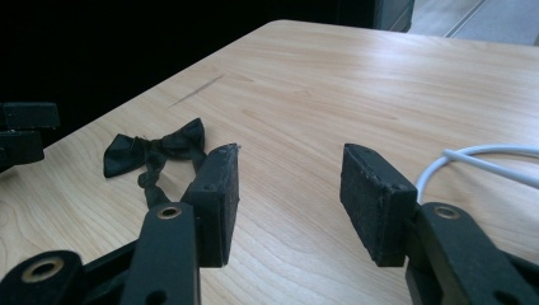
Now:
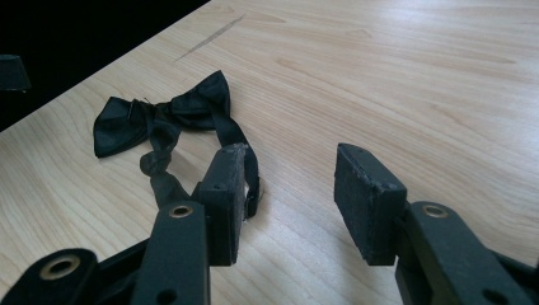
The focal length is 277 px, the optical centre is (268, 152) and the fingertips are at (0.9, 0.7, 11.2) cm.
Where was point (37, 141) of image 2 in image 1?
[57, 165]
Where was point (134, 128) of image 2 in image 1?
[134, 157]
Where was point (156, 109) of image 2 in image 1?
[151, 144]
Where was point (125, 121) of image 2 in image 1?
[128, 152]
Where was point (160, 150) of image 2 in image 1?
[152, 171]
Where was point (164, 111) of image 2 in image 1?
[157, 145]
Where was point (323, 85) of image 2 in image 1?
[271, 130]
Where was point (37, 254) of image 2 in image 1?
[58, 243]
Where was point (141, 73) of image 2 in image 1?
[141, 116]
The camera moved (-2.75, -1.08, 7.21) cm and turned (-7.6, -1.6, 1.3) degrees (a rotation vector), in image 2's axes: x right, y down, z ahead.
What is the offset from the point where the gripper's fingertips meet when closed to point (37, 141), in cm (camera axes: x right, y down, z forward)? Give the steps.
Same point in image 1: (57, 165)
Lens distortion: small
Corrected for the turn = (57, 165) rotated by (7.6, 1.6, -1.3) degrees = (69, 133)
Shift in x = 69 - 37 = 32 px
Pixels from centre = 69 - 268 = -199 px
Depth = (focal length * move right - pixels from centre * move ahead) / shift = (277 * (-2.75) - (-199) * 7.21) / 32 = (-761.75 - (-1434.79)) / 32 = 673.04 / 32 = 21.0 cm
Right of the camera ~ -17.7 cm
Down from the camera ~ -0.8 cm
Offset = (right, down, depth) - fingertips = (-17.7, -0.8, 21.0) - (0.9, 0.7, 11.2) = (-18.6, -1.5, 9.8) cm
If I closed now, would that point be between the fingertips? no
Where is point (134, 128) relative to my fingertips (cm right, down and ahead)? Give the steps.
Same point in image 1: (134, 157)
Lens distortion: small
Corrected for the turn = (134, 157) rotated by (7.6, 1.6, -1.3) degrees = (142, 123)
Shift in x = 142 - 134 = 8 px, too small to triangulate
Depth ~ 18.4 cm
Right of the camera = (x - centre x) * depth / focal length = (134 - 268) * 18.4 / 277 = -8.9 cm
Down from the camera = (y - centre y) * depth / focal length = (128 - 152) * 18.4 / 277 = -1.6 cm
Offset = (right, down, depth) - fingertips = (-8.9, -1.6, 18.4) - (0.9, 0.7, 11.2) = (-9.8, -2.3, 7.2) cm
If I closed now, would that point be between the fingertips? no
